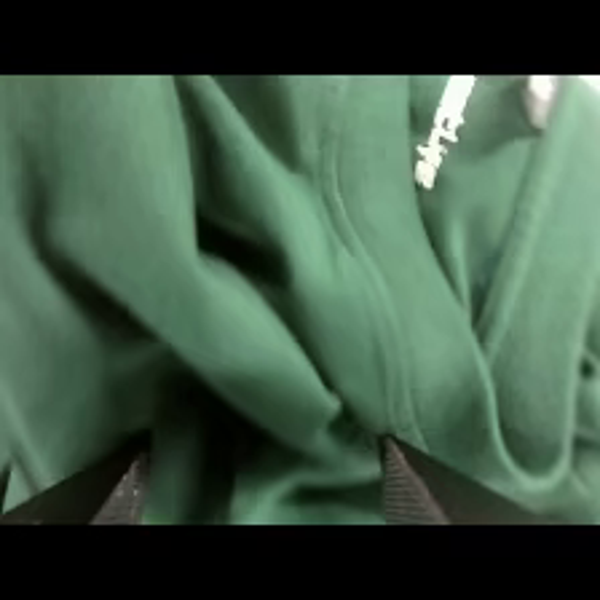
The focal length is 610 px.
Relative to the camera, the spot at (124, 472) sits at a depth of 0.165 metres.
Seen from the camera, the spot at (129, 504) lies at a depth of 0.173 metres.
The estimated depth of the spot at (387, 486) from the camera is 0.185 metres.
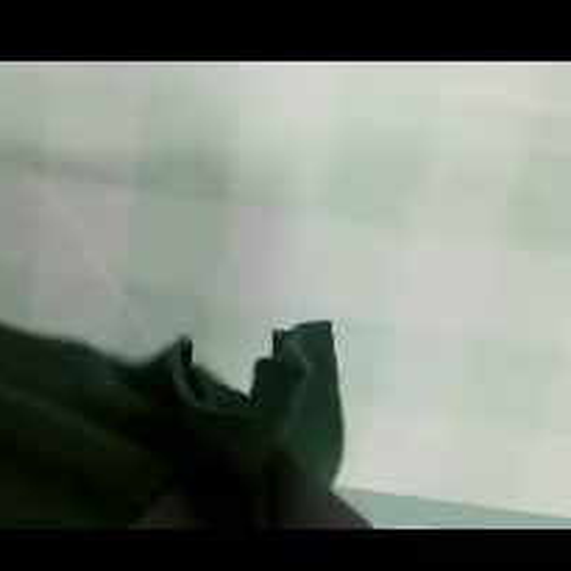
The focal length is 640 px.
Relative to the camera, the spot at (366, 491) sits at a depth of 0.300 metres.
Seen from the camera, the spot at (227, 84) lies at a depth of 0.265 metres.
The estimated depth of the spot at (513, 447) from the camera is 0.301 metres.
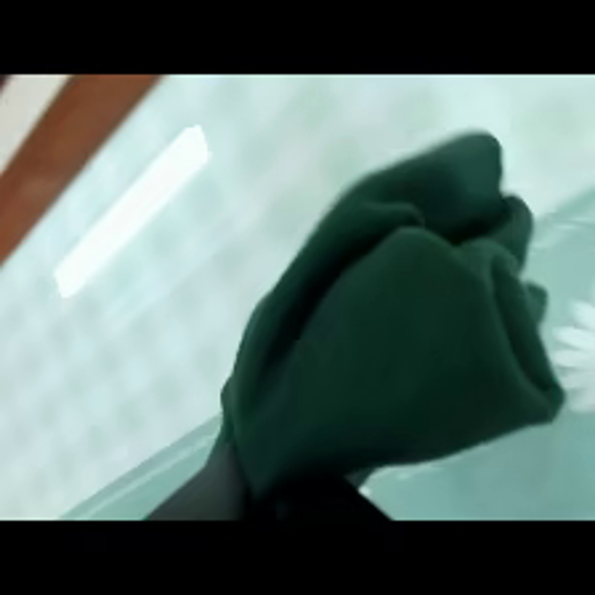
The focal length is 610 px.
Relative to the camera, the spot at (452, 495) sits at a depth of 0.529 metres.
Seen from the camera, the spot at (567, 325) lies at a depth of 0.469 metres.
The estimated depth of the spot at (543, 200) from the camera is 0.476 metres.
